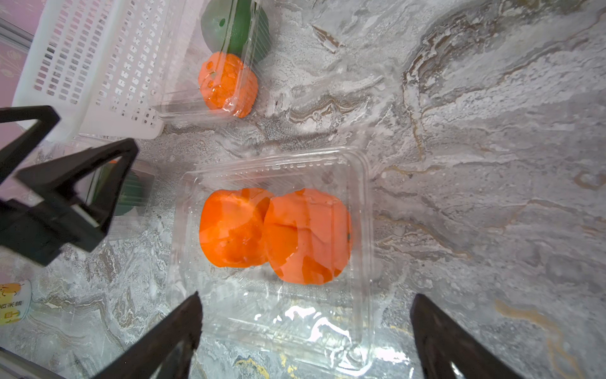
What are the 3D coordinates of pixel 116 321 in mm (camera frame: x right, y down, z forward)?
(-274, 185, 312)

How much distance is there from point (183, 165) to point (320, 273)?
0.842 feet

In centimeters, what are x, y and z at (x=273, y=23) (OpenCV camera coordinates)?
(-3.8, -19.8, 27.9)

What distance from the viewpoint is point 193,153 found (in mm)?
302

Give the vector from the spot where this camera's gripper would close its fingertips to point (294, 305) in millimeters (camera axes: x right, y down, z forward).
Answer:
(-8, 57, 110)

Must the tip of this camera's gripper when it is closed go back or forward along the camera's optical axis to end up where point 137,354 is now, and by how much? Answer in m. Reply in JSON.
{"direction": "back", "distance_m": 0.030}

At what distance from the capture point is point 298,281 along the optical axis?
154 mm

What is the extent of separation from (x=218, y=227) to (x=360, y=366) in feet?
0.517

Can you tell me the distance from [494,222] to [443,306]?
0.223 feet

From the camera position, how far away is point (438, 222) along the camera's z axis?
16.8 centimetres

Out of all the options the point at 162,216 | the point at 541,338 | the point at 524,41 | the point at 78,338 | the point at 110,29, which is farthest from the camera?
the point at 78,338

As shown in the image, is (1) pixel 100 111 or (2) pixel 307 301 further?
(1) pixel 100 111

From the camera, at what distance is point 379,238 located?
0.603 feet

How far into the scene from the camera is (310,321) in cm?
19.7

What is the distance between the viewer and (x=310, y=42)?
249mm

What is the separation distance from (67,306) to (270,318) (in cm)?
41.9

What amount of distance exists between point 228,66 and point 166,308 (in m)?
0.289

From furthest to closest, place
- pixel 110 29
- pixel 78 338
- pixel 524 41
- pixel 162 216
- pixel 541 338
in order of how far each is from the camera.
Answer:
1. pixel 78 338
2. pixel 162 216
3. pixel 110 29
4. pixel 524 41
5. pixel 541 338

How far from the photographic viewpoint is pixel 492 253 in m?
0.152

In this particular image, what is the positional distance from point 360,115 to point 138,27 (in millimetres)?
290

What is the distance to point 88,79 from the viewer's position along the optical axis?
228 millimetres

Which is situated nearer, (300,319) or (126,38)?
(300,319)

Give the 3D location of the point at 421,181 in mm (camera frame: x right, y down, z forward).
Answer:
(99, -3, 178)

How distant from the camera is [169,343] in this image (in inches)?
3.02

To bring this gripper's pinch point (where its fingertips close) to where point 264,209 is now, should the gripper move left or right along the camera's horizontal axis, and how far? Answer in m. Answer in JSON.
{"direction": "left", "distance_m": 0.032}

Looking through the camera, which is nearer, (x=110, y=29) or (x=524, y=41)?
(x=524, y=41)

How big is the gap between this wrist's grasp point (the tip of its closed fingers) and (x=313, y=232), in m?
0.058
